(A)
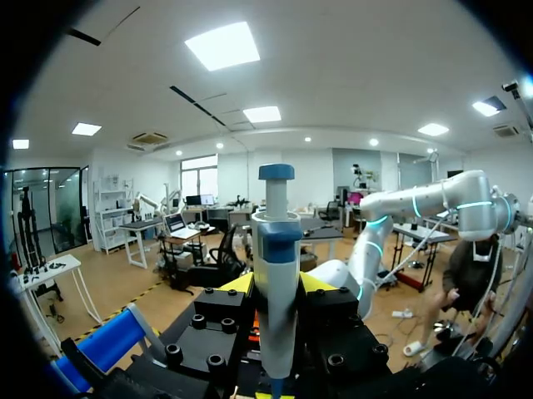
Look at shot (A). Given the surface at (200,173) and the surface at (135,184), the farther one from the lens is the surface at (200,173).
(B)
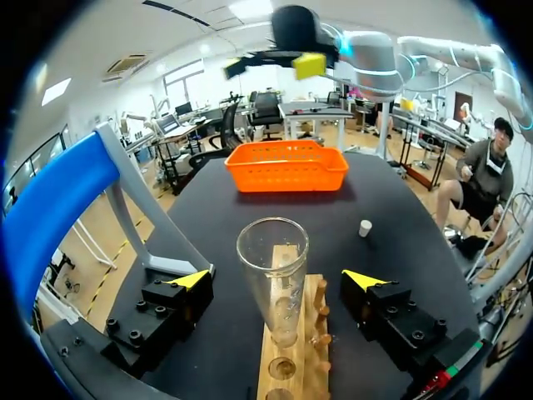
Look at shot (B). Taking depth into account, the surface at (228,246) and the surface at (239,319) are 0.14 m apart.
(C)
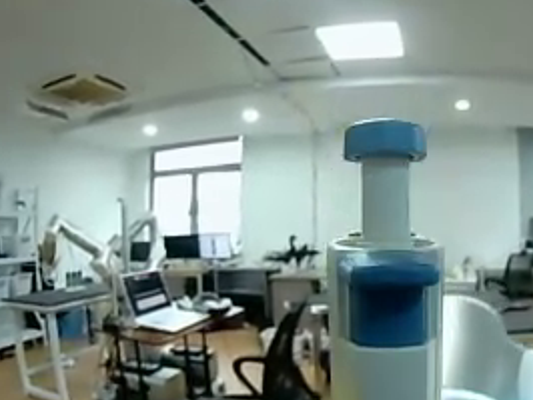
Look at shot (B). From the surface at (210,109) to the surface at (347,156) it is 5.05 m.
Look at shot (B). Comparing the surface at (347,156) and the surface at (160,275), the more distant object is the surface at (347,156).
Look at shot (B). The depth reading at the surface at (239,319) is 0.21 m.
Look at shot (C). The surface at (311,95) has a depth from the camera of 4.22 m.
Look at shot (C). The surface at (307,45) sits 3.23 m from the camera.
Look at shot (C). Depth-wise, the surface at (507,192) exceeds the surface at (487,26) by 2.09 m.
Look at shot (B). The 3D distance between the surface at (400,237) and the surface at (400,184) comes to 0.23 m.
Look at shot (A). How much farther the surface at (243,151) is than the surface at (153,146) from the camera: 1.60 m.
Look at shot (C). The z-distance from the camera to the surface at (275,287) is 3.99 m.
